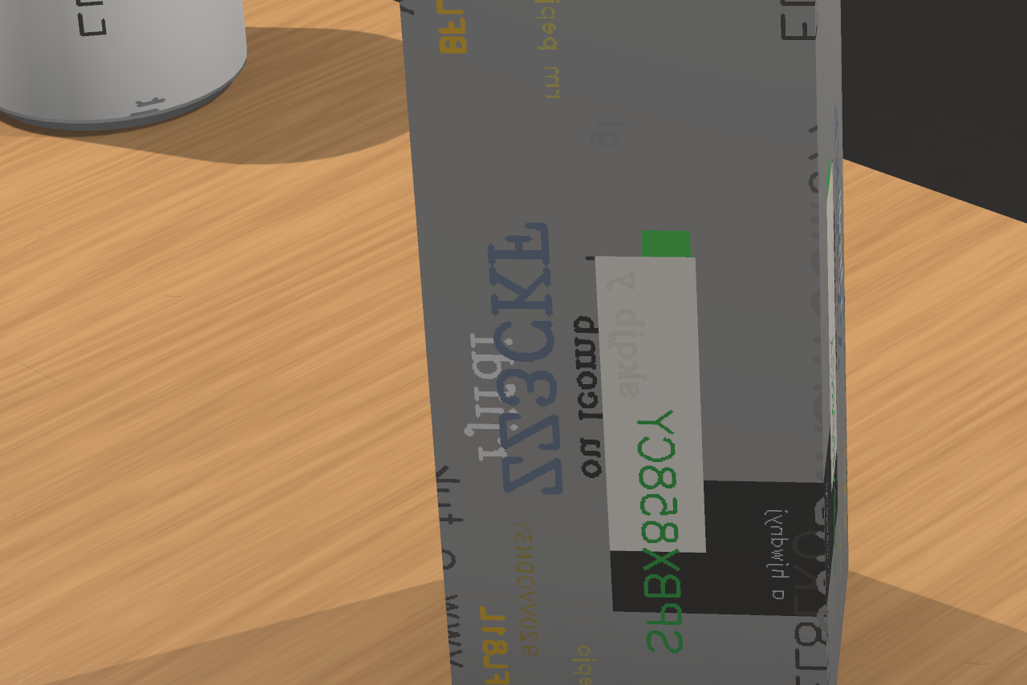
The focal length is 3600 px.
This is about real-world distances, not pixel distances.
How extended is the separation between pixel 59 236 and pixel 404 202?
8.6 cm

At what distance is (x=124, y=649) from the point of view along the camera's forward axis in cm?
72.4

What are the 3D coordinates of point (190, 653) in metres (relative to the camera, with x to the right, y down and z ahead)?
(-0.065, 0.062, 0.721)

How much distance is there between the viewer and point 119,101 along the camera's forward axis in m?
0.938

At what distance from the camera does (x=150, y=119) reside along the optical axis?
0.945 meters

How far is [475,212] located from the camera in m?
0.628

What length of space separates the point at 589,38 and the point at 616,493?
0.294 ft

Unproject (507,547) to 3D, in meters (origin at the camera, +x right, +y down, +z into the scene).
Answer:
(-0.001, 0.038, 0.660)

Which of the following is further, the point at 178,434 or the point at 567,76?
the point at 178,434

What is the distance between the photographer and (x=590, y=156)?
619mm

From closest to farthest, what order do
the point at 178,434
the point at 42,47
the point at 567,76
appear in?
the point at 567,76, the point at 178,434, the point at 42,47

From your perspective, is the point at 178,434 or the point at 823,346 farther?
the point at 178,434

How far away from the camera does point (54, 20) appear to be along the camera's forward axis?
0.928 m

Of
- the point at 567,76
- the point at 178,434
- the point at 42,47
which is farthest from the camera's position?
the point at 42,47

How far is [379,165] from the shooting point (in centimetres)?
91.8

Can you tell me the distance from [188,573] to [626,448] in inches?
5.42

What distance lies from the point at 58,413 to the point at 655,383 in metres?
0.215

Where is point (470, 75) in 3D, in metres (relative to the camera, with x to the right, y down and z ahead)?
(-0.007, -0.046, 0.615)

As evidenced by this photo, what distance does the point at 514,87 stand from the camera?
0.615m

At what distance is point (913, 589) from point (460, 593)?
109 mm

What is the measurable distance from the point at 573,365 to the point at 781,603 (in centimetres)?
6.1

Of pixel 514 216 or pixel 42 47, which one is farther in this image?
pixel 42 47

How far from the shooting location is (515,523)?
0.657 metres
